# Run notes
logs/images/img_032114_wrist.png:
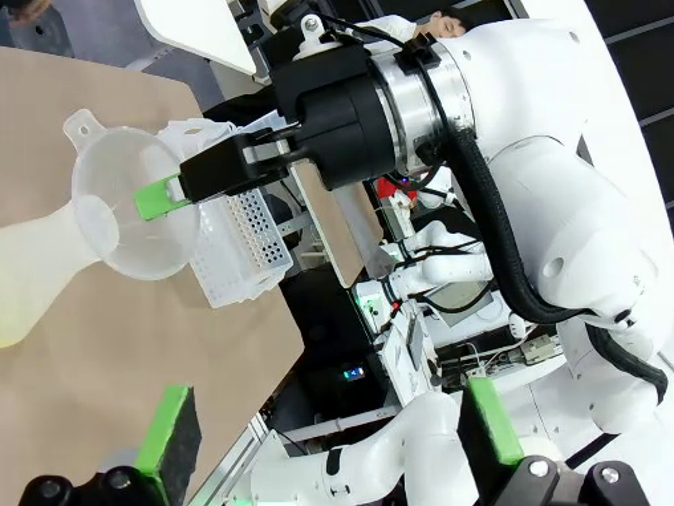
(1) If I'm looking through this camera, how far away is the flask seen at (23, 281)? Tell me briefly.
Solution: It's 310 mm away.
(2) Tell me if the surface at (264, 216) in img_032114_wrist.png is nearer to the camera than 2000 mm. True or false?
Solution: true
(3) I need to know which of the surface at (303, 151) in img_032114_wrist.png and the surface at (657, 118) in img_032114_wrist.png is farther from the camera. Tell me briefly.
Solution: The surface at (657, 118) in img_032114_wrist.png, it's more distant.
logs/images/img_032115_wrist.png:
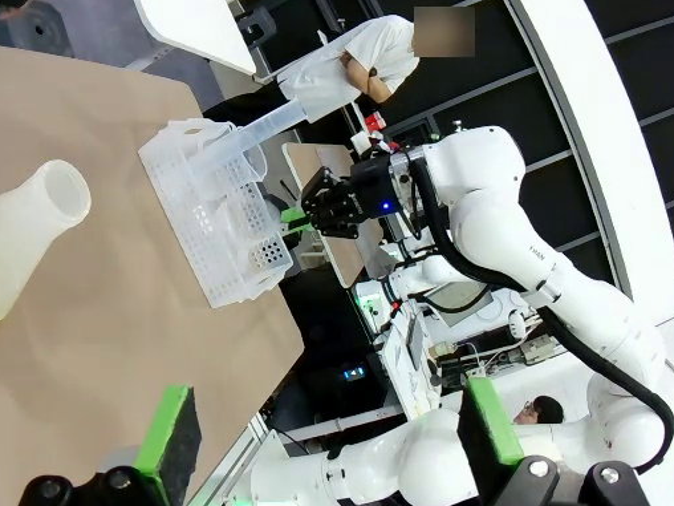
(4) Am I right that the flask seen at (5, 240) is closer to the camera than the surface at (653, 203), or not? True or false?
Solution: true
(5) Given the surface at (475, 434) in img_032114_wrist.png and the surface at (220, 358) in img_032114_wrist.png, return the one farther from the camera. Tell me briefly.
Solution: The surface at (220, 358) in img_032114_wrist.png lies farther out.
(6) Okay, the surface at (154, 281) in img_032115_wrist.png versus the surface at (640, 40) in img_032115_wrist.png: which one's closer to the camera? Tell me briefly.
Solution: Should be the surface at (154, 281) in img_032115_wrist.png.
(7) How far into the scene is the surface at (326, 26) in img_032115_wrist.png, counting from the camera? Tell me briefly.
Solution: About 4536 mm from the camera.
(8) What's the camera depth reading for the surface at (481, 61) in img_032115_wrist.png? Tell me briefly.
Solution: Depth: 4357 mm.
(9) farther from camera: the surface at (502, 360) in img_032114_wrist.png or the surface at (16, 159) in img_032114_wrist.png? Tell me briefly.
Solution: Probably the surface at (502, 360) in img_032114_wrist.png.
